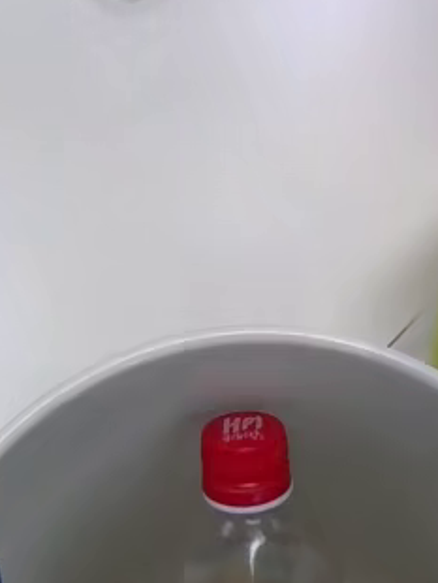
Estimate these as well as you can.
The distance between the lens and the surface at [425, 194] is 55.2 centimetres.
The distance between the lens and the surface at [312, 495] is 31.0 centimetres.
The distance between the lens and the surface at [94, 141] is 59.9 centimetres.
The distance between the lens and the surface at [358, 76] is 62.8 centimetres.
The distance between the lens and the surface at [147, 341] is 49.6 centimetres.
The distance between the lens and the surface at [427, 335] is 48.7 centimetres.
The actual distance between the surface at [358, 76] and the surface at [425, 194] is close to 13.6 centimetres.
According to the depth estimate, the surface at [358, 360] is 23.9 centimetres from the camera.
